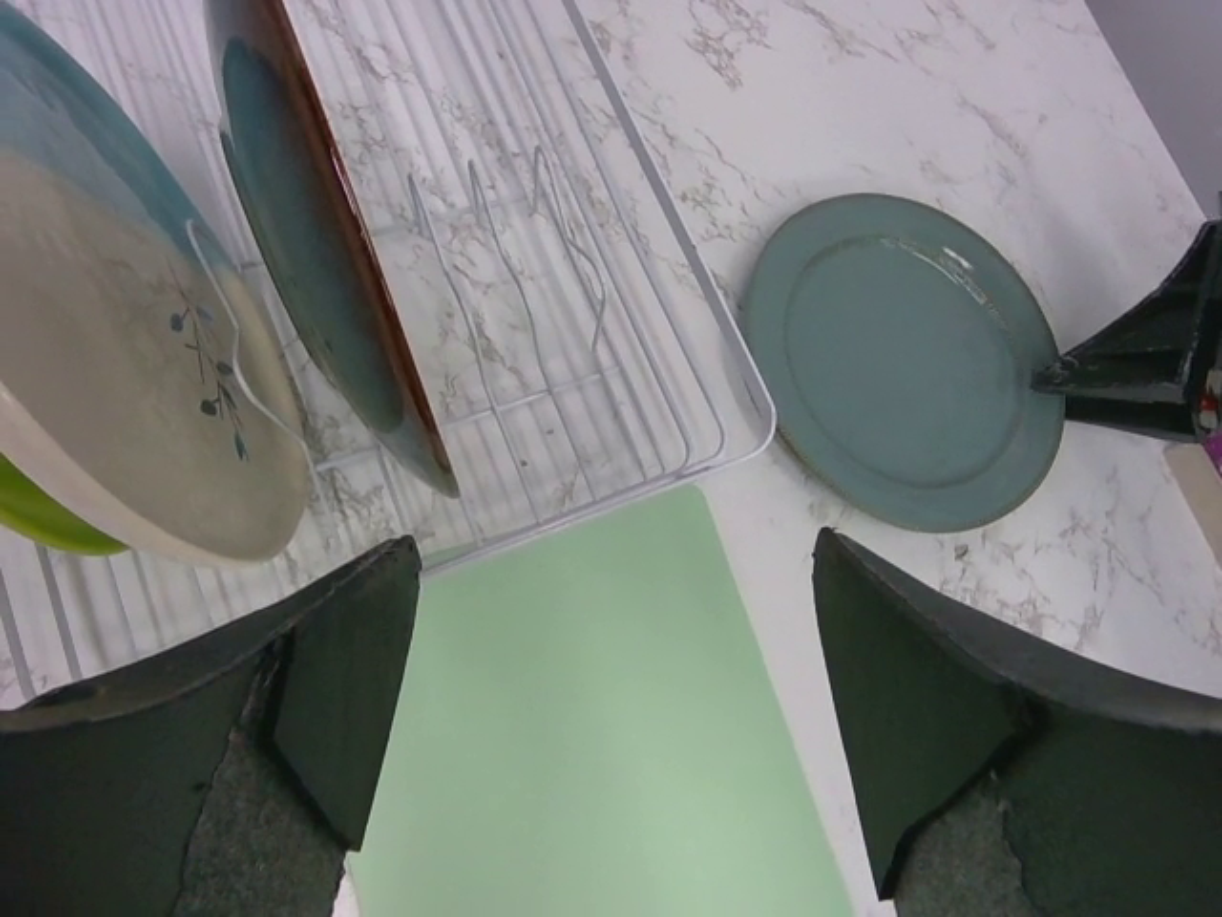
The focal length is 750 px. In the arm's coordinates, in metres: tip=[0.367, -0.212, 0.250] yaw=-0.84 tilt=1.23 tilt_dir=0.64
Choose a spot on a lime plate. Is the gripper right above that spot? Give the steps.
Lime plate: at (46, 526)
Going straight down, the gripper lands at: (501, 654)
Gap right in the picture ~ -0.171 m
Gap up in the picture ~ 0.034 m
Picture right, in the arm's axes = (cos(yaw), sin(yaw)) = (cos(-0.84), sin(-0.84)) = (0.667, -0.745)
Picture up, in the arm's axes = (-sin(yaw), cos(yaw)) = (0.745, 0.667)
Move = gap right * picture right + gap up * picture up = -0.171 * (0.667, -0.745) + 0.034 * (0.745, 0.667) = (-0.089, 0.150) m
Goal = tip + move = (0.367, -0.212) + (-0.089, 0.150) = (0.278, -0.062) m
Distance to move = sqrt((-0.089)**2 + 0.150**2) = 0.174 m
Lined up (within 0.02 m)? 0.174 >= 0.02, so no
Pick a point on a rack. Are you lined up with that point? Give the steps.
Rack: at (556, 325)
Going straight down, the gripper lands at: (501, 654)
Gap right in the picture ~ 0.021 m
Gap up in the picture ~ 0.179 m
Picture right, in the arm's axes = (cos(yaw), sin(yaw)) = (cos(-0.84), sin(-0.84)) = (0.667, -0.745)
Picture up, in the arm's axes = (-sin(yaw), cos(yaw)) = (0.745, 0.667)
Move = gap right * picture right + gap up * picture up = 0.021 * (0.667, -0.745) + 0.179 * (0.745, 0.667) = (0.147, 0.104) m
Goal = tip + move = (0.367, -0.212) + (0.147, 0.104) = (0.514, -0.108) m
Distance to move = sqrt(0.147**2 + 0.104**2) = 0.180 m
Lined up (within 0.02 m)? 0.180 >= 0.02, so no
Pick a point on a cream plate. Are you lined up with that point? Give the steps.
Cream plate: at (155, 381)
Going straight down, the gripper lands at: (501, 654)
Gap right in the picture ~ -0.135 m
Gap up in the picture ~ 0.079 m
Picture right, in the arm's axes = (cos(yaw), sin(yaw)) = (cos(-0.84), sin(-0.84)) = (0.667, -0.745)
Picture up, in the arm's axes = (-sin(yaw), cos(yaw)) = (0.745, 0.667)
Move = gap right * picture right + gap up * picture up = -0.135 * (0.667, -0.745) + 0.079 * (0.745, 0.667) = (-0.031, 0.153) m
Goal = tip + move = (0.367, -0.212) + (-0.031, 0.153) = (0.336, -0.059) m
Distance to move = sqrt((-0.031)**2 + 0.153**2) = 0.156 m
Lined up (within 0.02 m)? 0.156 >= 0.02, so no
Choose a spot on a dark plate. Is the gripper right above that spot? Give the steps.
Dark plate: at (317, 249)
Going straight down, the gripper lands at: (501, 654)
Gap right in the picture ~ -0.071 m
Gap up in the picture ~ 0.087 m
Picture right, in the arm's axes = (cos(yaw), sin(yaw)) = (cos(-0.84), sin(-0.84)) = (0.667, -0.745)
Picture up, in the arm's axes = (-sin(yaw), cos(yaw)) = (0.745, 0.667)
Move = gap right * picture right + gap up * picture up = -0.071 * (0.667, -0.745) + 0.087 * (0.745, 0.667) = (0.017, 0.111) m
Goal = tip + move = (0.367, -0.212) + (0.017, 0.111) = (0.384, -0.101) m
Distance to move = sqrt(0.017**2 + 0.111**2) = 0.112 m
Lined up (within 0.02 m)? 0.112 >= 0.02, so no
